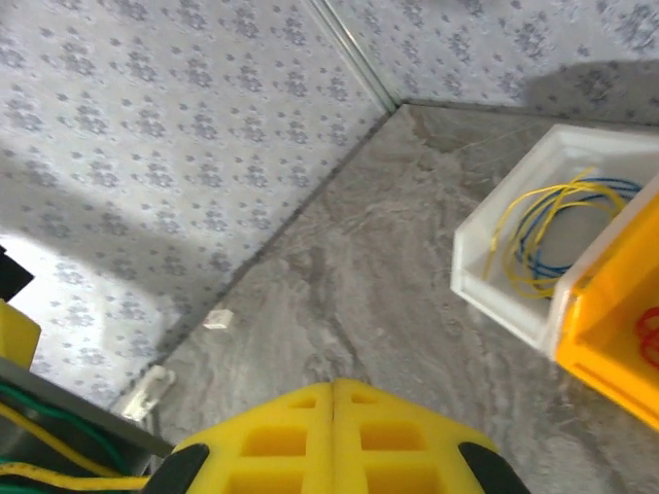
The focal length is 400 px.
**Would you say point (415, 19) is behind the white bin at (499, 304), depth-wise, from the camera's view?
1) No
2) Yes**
2

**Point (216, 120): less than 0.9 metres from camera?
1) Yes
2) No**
1

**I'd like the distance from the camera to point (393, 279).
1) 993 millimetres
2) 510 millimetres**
2

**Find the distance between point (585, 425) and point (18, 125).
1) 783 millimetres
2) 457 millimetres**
1

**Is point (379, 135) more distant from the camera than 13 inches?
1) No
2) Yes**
2

